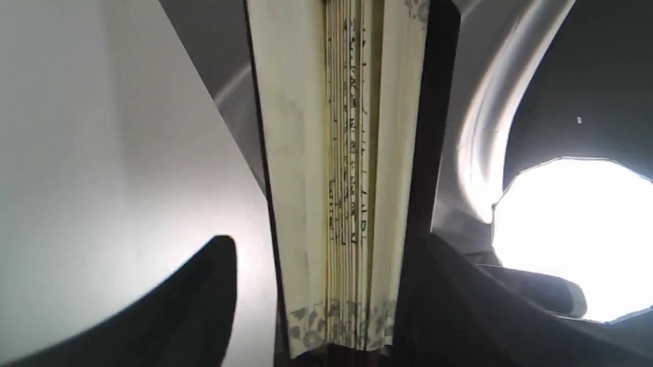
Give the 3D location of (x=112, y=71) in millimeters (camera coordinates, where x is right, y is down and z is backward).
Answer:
(-149, -61, -331)

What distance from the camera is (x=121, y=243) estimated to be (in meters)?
0.32

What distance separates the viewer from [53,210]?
10.12 inches

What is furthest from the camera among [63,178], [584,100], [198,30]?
[584,100]

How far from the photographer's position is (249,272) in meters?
0.60

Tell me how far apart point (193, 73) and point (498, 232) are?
2.50 meters

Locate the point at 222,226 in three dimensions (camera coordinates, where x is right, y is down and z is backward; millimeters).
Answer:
(-111, 79, -520)

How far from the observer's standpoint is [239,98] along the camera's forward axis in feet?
5.01

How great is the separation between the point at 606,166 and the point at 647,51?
4.023 feet

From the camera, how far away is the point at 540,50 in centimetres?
158.8

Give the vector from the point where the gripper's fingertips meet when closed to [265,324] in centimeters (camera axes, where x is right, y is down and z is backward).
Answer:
(-8.1, 20.7, -52.6)

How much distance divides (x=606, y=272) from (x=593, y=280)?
0.07 metres

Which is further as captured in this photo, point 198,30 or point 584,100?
point 584,100

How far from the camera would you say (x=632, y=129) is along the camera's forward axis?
3533 mm

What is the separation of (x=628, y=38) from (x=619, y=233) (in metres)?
1.50

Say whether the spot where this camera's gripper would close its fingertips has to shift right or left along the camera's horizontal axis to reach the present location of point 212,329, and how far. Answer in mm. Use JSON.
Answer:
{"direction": "left", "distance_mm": 24}

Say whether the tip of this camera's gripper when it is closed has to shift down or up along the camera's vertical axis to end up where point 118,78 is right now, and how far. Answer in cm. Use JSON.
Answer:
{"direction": "up", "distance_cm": 8.7}

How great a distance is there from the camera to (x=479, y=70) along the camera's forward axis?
5.314 feet

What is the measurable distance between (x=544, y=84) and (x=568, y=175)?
129.8cm

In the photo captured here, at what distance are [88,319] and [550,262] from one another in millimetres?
2641

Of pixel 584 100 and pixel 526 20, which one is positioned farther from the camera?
pixel 584 100

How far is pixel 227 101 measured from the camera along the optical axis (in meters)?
1.52

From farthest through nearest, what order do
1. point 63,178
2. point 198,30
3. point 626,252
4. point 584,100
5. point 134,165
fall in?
point 584,100 > point 626,252 > point 198,30 > point 134,165 > point 63,178

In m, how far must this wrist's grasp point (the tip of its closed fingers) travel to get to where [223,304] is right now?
0.03

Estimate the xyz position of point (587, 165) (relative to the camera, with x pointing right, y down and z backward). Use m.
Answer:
(1.432, 0.048, -2.493)

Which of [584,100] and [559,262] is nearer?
[559,262]

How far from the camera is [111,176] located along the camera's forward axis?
31.5 cm
